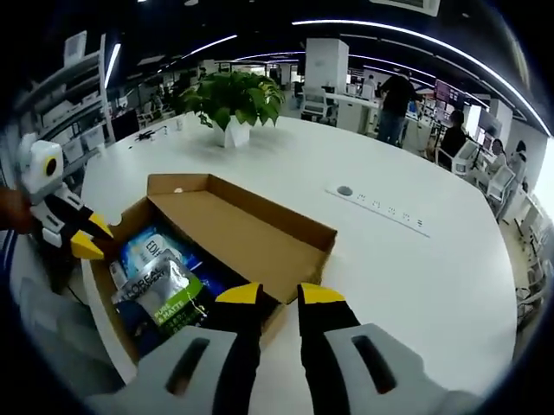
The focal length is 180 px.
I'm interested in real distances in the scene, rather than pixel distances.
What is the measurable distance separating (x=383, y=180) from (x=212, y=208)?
0.48 metres

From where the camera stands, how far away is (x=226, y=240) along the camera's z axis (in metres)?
0.23

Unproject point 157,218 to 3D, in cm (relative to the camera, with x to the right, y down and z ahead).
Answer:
(-22.3, 2.6, 28.8)

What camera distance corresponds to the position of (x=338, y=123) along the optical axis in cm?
278.1

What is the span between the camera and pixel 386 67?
3893 mm

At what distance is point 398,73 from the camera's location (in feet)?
5.15

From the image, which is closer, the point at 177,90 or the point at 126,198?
the point at 126,198

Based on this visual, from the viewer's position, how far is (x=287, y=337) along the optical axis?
0.615ft

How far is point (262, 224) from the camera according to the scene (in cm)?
32.1

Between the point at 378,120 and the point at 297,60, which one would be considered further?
the point at 297,60

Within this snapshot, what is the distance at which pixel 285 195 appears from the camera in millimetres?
421

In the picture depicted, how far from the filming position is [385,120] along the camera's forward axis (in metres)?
2.04

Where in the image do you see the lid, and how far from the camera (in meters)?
[251,232], 0.277 meters

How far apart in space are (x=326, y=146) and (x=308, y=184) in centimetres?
30.3

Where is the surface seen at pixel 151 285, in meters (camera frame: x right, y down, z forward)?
(-0.151, 0.098, 0.164)

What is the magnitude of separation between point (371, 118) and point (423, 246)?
10.861 ft

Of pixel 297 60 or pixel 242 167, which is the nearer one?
pixel 242 167

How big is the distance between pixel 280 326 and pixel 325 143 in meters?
0.66
